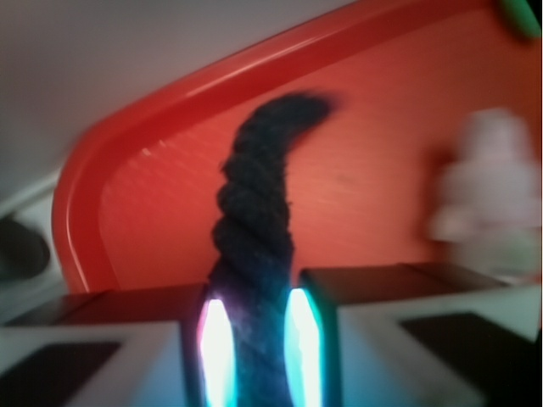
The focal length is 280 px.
Q1. Where along the depth axis is the surface at (114, 279), counting from the camera? (in cm) Just the number.
A1. 14.1

Q2. the surface at (505, 275) further from lens than the surface at (377, 107)
Return a boolean.
A2. false

Q3. Say whether the surface at (361, 81) is located less than 20 centimeters from the camera that shot this. Return a boolean.
A3. true

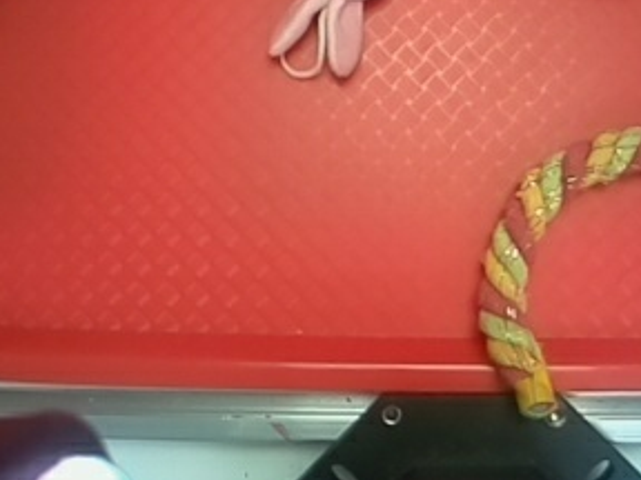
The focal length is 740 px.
Q4. Where along the depth axis is the surface at (199, 210), counting from the camera? (in cm) Just the number.
A4. 28.6

Q5. Say whether the surface at (101, 83) is located less than 16 centimeters from the camera that shot this. Return a boolean.
A5. false

